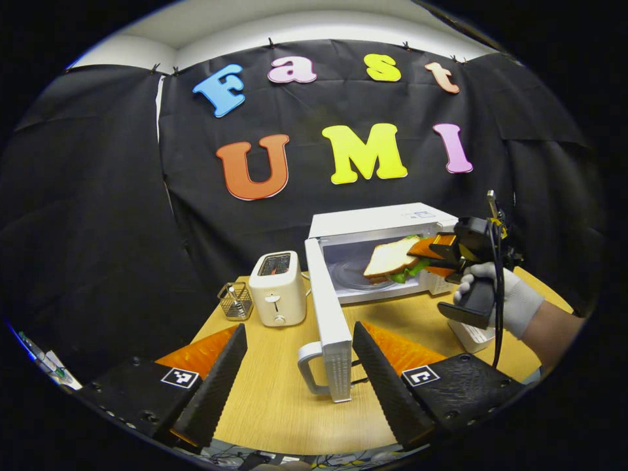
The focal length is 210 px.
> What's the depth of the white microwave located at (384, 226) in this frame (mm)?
509 mm
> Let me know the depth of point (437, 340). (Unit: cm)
37.4 cm
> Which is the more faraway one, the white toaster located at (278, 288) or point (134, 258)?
point (134, 258)
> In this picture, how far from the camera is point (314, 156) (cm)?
82.9 cm
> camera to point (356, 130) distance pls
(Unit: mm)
808 mm
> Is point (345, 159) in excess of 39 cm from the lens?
yes
